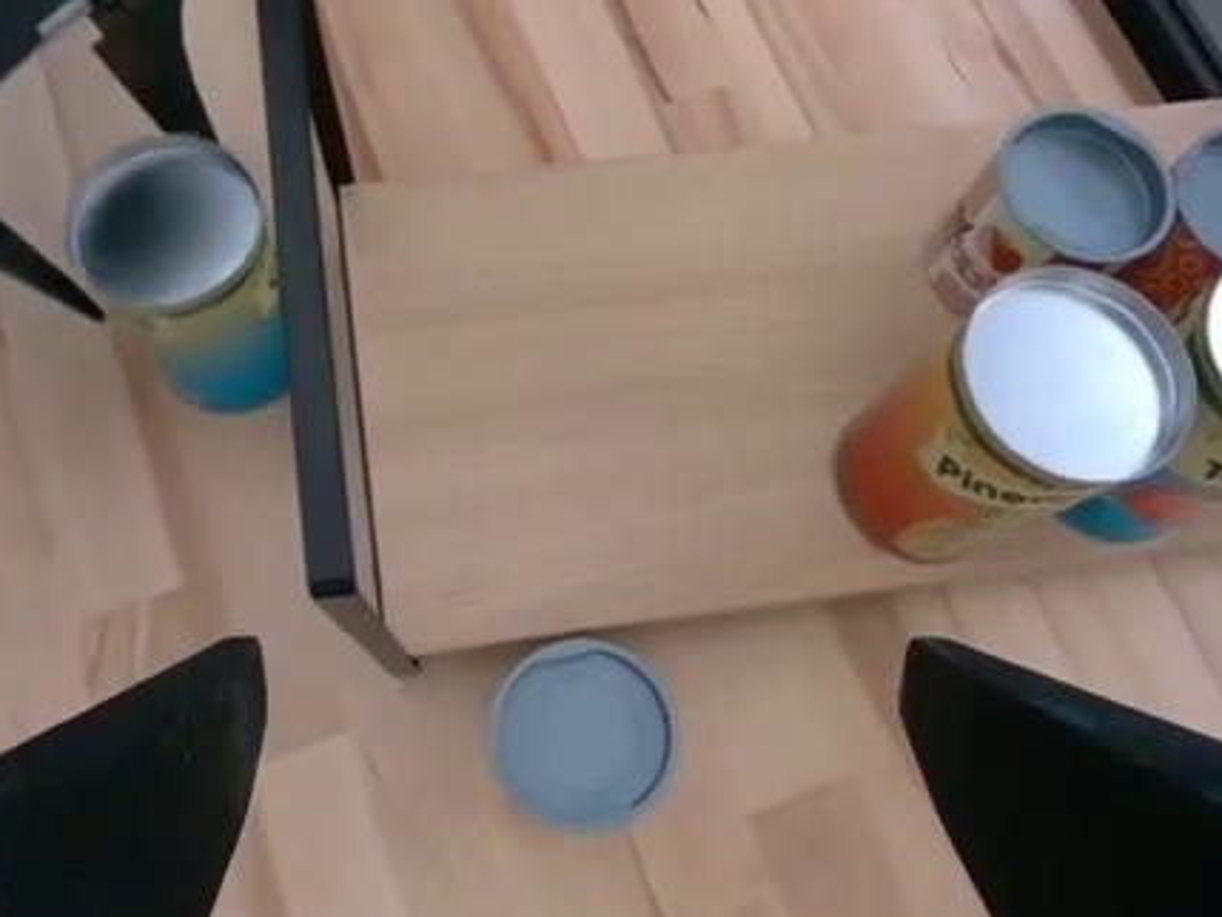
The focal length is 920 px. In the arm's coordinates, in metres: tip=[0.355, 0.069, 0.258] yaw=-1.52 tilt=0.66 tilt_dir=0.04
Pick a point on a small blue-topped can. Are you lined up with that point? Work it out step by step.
Small blue-topped can: at (582, 730)
Spot straight below the gripper: (539, 748)
Error right in the image ≈ 0.015 m
Error up in the image ≈ 0.006 m
Image right, in the arm's axes = (cos(yaw), sin(yaw)) = (cos(-1.52), sin(-1.52)) = (0.051, -0.999)
Image up, in the arm's axes = (-sin(yaw), cos(yaw)) = (0.999, 0.051)
Move = error right × image right + error up × image up = 0.015 × (0.051, -0.999) + 0.006 × (0.999, 0.051) = (0.007, -0.015) m
Target = tip + move = (0.355, 0.069) + (0.007, -0.015) = (0.362, 0.054) m
Distance to move = √(0.007² + (-0.015)²) = 0.017 m
Lined up (within 0.02 m)? 0.017 < 0.02, so yes
